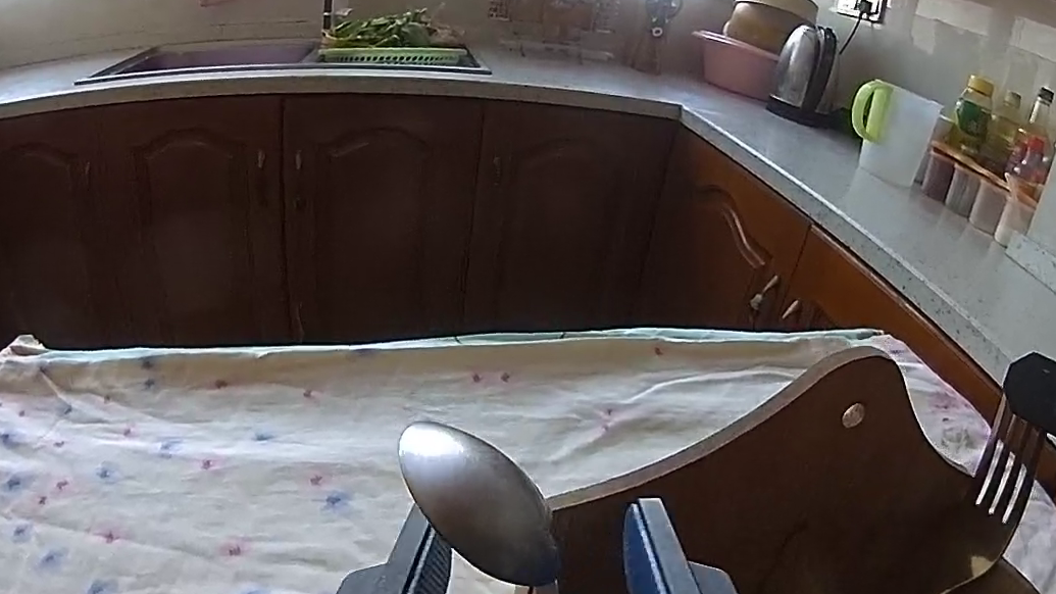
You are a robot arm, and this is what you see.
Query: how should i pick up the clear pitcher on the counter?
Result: by its green handle, keeping it upright
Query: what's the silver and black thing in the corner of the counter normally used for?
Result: boiling water
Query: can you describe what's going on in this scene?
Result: it's a kitchen with dark wooden cabinets and a speckled counter running around the corner. in front there's a table covered with a flower-patterned cloth, with a brown wooden holder, a metal spoon and a fork near the gripper. leafy greens sit by the sink, and a kettle, a pitcher and some bottles are on the counter to the right.
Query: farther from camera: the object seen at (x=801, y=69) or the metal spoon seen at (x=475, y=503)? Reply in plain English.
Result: For the object seen at (x=801, y=69) versus the metal spoon seen at (x=475, y=503), the deeper object is the object seen at (x=801, y=69).
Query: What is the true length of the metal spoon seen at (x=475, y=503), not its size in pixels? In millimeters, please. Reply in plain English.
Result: The span of the metal spoon seen at (x=475, y=503) along its longest direction is 35 millimeters.
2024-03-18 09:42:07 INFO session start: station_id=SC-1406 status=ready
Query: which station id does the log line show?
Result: the station id is SC-1406.
